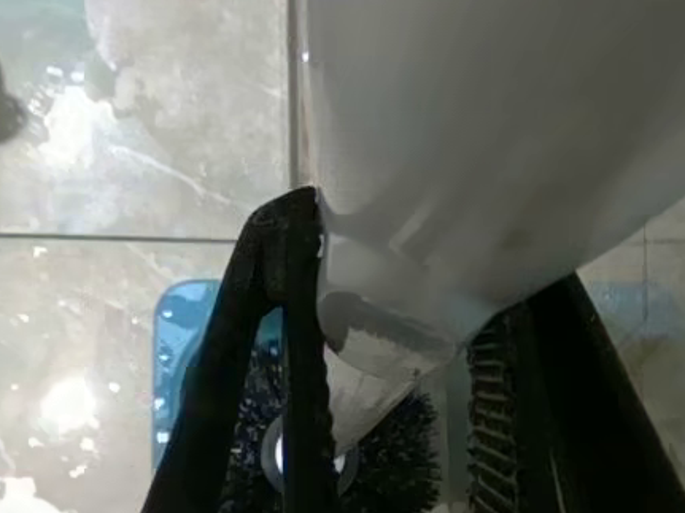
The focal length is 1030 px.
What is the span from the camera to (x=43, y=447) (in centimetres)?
55.8

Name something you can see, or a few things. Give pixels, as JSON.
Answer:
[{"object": "bristles", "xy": [374, 483]}]

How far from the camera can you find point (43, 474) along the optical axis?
556 mm

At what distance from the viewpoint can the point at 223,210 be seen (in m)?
0.592

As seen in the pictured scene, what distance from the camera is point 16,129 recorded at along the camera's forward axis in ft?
1.907

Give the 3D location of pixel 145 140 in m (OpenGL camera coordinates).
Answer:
(-0.114, 0.067, -0.592)

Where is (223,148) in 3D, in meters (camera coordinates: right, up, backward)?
(-0.070, 0.062, -0.598)

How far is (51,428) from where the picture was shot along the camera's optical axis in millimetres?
560

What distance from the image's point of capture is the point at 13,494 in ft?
1.812

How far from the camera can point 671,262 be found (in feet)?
2.004

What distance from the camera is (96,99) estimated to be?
59.2 centimetres
